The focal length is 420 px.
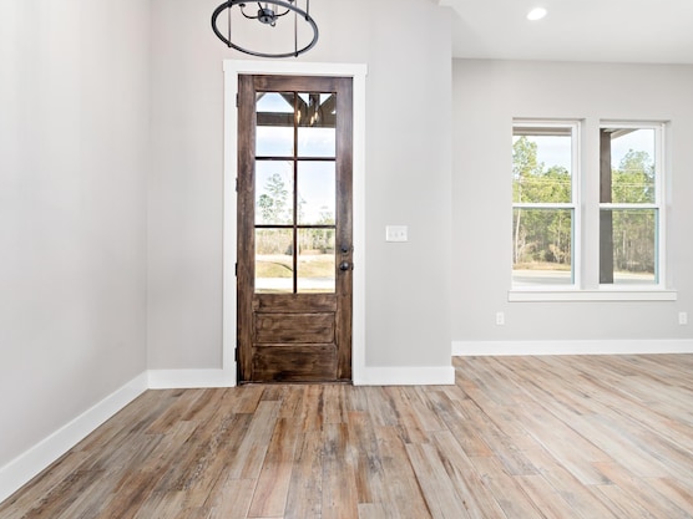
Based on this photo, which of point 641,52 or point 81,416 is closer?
point 81,416

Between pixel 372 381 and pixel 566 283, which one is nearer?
pixel 372 381

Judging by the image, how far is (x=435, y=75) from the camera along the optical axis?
126 inches

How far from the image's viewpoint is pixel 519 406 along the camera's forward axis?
2740 millimetres

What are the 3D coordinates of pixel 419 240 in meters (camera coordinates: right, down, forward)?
(0.57, -0.15, 3.21)

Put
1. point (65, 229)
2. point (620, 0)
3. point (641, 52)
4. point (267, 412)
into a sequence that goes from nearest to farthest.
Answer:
point (65, 229), point (267, 412), point (620, 0), point (641, 52)

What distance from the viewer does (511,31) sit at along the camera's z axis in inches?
141

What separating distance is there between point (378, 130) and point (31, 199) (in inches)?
88.0

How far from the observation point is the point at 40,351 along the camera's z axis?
76.3 inches

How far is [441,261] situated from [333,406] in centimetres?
135

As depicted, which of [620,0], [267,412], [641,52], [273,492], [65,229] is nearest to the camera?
[273,492]

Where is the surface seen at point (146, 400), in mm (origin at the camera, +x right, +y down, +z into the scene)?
(-1367, 964, 2867)

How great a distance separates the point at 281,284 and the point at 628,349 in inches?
140

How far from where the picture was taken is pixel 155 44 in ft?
10.2

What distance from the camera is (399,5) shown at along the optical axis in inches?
125

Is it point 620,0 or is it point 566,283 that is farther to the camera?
point 566,283

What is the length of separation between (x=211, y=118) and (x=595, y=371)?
3.77 meters

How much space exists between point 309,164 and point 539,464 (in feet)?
7.96

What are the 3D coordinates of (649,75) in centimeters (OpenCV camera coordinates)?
(311, -189, 421)

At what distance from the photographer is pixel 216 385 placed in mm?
3132

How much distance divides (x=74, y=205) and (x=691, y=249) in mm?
5370

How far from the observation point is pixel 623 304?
4.19 metres

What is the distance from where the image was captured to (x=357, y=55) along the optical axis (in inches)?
125
